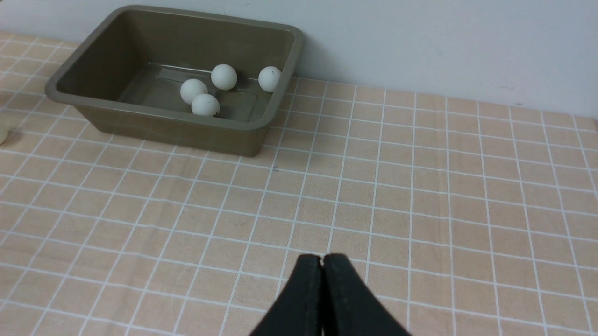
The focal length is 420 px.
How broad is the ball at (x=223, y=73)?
4 cm

